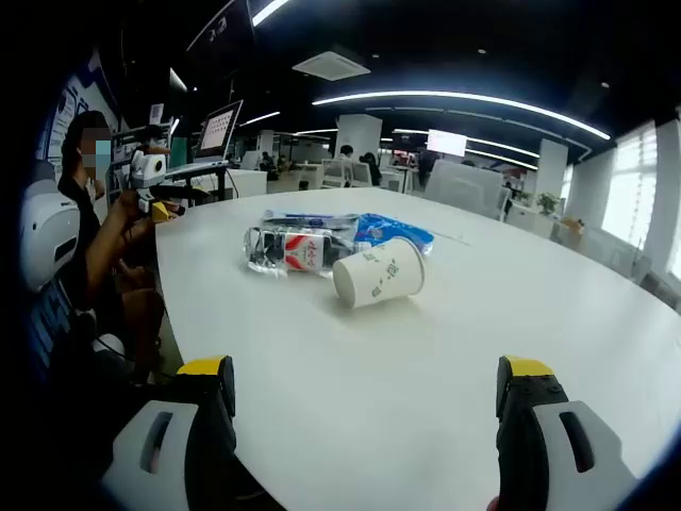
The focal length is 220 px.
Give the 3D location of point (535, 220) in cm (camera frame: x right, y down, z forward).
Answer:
(242.3, -54.0, 242.5)

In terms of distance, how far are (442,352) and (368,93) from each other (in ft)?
15.684

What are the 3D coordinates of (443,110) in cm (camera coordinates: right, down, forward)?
(177.9, -325.2, 390.1)

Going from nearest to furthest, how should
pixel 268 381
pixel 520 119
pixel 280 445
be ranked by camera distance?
pixel 280 445, pixel 268 381, pixel 520 119

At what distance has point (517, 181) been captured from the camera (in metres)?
4.241

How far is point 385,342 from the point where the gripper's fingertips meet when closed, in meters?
0.080

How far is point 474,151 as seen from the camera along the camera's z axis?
14.445 feet

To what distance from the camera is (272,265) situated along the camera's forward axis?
290 mm

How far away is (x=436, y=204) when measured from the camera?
105.7 cm

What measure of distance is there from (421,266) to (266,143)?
566.6 centimetres

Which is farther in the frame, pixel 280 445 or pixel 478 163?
pixel 478 163

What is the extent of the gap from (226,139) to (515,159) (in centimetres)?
579.9

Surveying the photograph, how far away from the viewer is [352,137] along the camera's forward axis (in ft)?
14.926

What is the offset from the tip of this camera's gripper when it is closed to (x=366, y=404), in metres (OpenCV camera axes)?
(-0.007, 0.049, 0.013)

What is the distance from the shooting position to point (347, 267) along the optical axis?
220 millimetres

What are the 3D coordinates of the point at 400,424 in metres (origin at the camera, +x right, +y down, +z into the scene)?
(0.027, 0.115, 0.126)

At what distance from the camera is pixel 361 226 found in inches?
14.52

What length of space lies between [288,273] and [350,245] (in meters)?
0.093

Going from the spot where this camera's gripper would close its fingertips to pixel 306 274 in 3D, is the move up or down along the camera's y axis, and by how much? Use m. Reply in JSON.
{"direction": "up", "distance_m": 0.036}

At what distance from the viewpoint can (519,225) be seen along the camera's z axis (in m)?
2.492

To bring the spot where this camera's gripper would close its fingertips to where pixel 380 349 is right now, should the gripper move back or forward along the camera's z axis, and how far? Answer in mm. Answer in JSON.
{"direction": "forward", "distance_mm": 66}

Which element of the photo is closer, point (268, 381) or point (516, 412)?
point (516, 412)

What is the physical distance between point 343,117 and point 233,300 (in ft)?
17.329

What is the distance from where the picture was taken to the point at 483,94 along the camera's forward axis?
8.556 feet

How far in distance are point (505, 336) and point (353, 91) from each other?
4973 mm

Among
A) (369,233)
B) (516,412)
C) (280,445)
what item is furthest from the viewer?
(369,233)

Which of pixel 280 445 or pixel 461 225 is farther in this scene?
pixel 461 225
